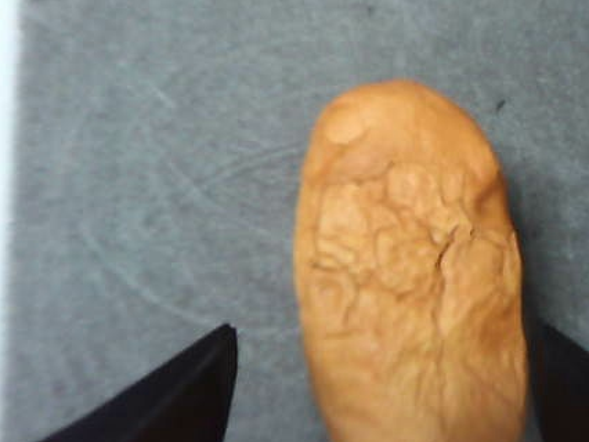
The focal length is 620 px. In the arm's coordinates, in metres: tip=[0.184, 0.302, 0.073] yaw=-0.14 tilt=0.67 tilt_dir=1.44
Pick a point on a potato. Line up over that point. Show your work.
Potato: pixel (414, 294)
Spot straight below the gripper: (386, 343)
Offset right in the image ≈ 0.006 m
Offset up in the image ≈ 0.010 m
Image right, in the arm's axes = (cos(yaw), sin(yaw)) = (cos(-0.14), sin(-0.14)) = (0.990, -0.140)
Image up, in the arm's axes = (-sin(yaw), cos(yaw)) = (0.140, 0.990)
Move = offset right × image right + offset up × image up = 0.006 × (0.990, -0.140) + 0.010 × (0.140, 0.990) = (0.007, 0.009) m
Target = tip + move = (0.184, 0.302) + (0.007, 0.009) = (0.191, 0.311) m
Distance to move = √(0.007² + 0.009²) = 0.011 m
Lined up to begin with (within 0.02 m)? 0.011 < 0.02, so yes
